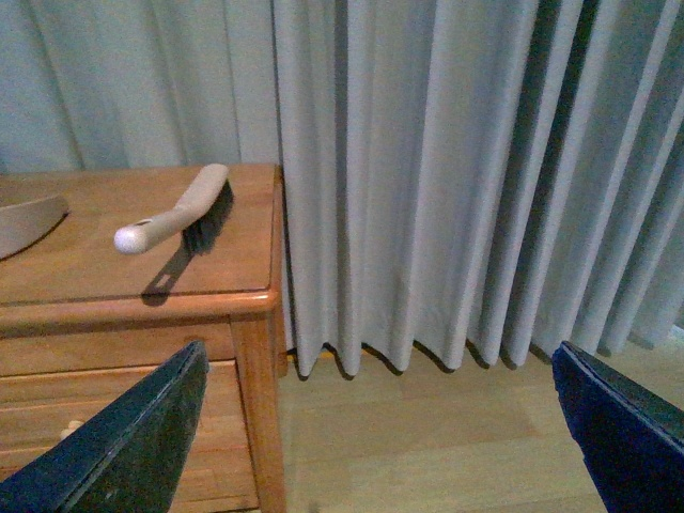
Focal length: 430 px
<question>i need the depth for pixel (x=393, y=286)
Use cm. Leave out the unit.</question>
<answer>92.7</answer>
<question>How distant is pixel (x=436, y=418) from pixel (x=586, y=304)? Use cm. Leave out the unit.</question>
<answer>46.5</answer>
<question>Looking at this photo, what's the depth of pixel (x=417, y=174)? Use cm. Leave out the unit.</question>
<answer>76.7</answer>
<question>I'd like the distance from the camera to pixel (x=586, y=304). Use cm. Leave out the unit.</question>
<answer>101.0</answer>
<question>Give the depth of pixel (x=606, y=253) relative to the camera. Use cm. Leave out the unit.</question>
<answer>93.5</answer>
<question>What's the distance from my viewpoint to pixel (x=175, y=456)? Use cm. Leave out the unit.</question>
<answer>8.7</answer>
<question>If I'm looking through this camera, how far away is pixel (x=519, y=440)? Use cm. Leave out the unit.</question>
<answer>83.1</answer>
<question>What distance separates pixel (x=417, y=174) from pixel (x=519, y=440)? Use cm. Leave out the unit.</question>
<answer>55.7</answer>
